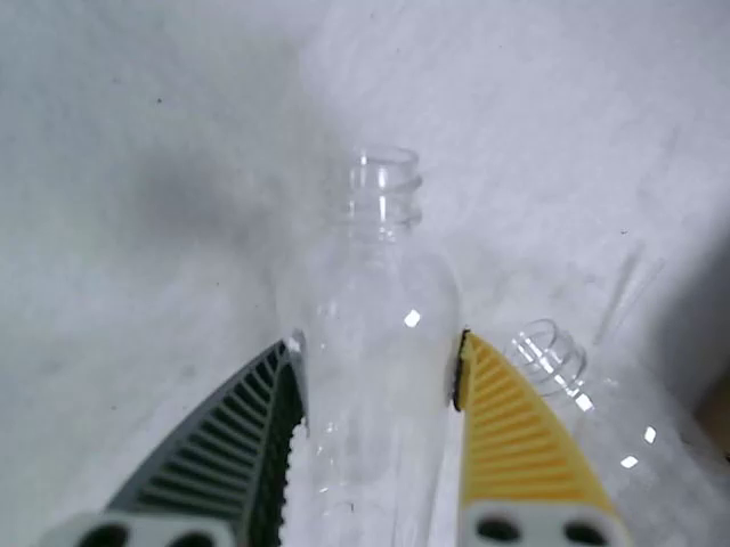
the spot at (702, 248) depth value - 17.8 centimeters
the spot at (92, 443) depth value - 14.7 centimeters
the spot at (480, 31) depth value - 16.2 centimeters
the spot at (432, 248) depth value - 16.2 centimeters
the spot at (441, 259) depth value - 16.2 centimeters
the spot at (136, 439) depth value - 14.9 centimeters
